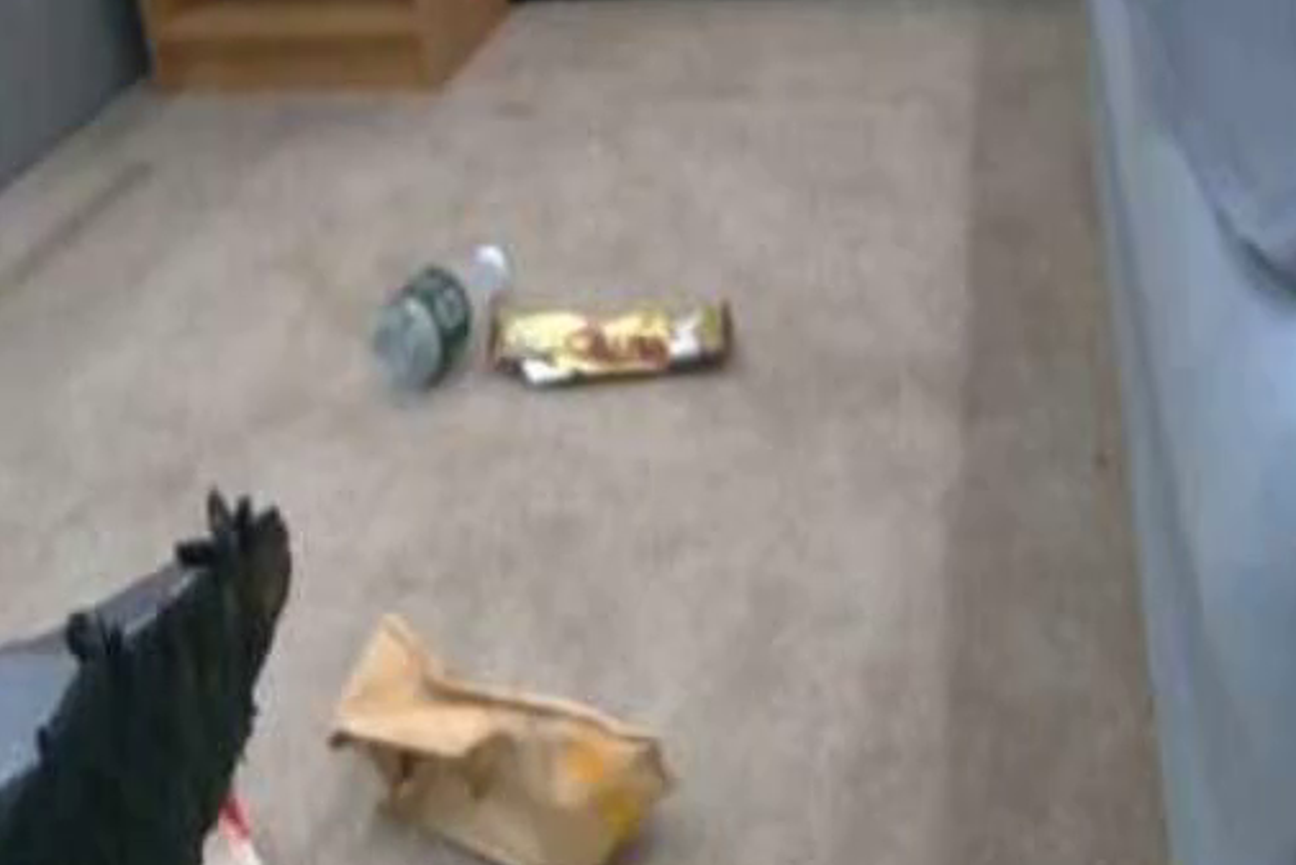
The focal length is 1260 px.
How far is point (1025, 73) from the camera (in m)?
1.52
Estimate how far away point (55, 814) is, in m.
0.08
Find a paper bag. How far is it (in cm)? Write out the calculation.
Position in the image: (499, 776)
Edges: (342, 696), (642, 830)
Apparent size = √((642 - 342)² + (830 - 696)²) = 329 px
True size ≈ 17.5 cm
Depth = focal length · true size / apparent size = 1260 · 17.5 / 329 = 67.0 cm
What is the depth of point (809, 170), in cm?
135.4
